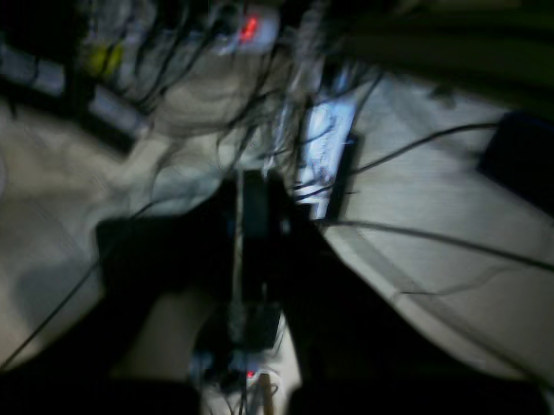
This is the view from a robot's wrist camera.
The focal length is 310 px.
If I'm looking through this camera, how far away is point (423, 254)?
1. 0.31 meters
2. 0.46 meters
3. 0.20 meters
4. 0.69 meters
4

Find the depth of point (82, 185).
1. 0.69 meters
2. 0.49 meters
3. 1.40 meters
4. 0.98 meters
2

Point (423, 254) and point (82, 185): distance?
1. 0.67 meters
2. 1.11 meters
3. 3.04 meters
4. 1.84 meters
1

camera to point (33, 250) distance pls
1. 1.06 meters
2. 0.53 meters
3. 2.14 meters
2

What's the camera's distance to point (144, 190)?
1. 0.51 meters
2. 0.29 meters
3. 0.17 meters
4. 0.88 meters
1

